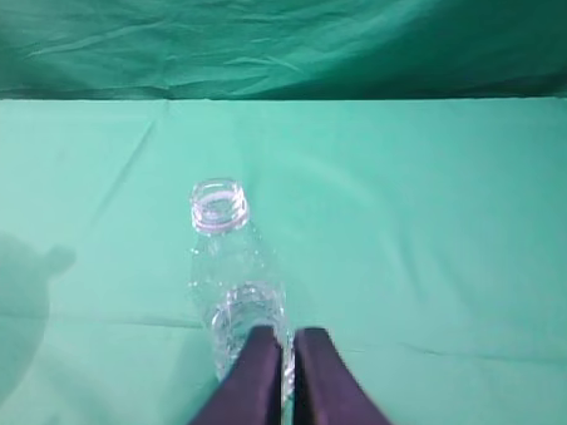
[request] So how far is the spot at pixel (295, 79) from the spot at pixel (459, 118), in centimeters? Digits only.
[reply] 20.4
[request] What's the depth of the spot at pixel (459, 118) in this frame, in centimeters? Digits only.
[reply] 65.2
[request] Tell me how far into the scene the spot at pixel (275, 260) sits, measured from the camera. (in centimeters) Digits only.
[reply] 53.7
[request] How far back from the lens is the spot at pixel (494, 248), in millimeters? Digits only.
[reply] 506
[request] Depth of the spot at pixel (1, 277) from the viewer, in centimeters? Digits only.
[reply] 56.6
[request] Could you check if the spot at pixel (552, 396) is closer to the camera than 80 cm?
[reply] Yes
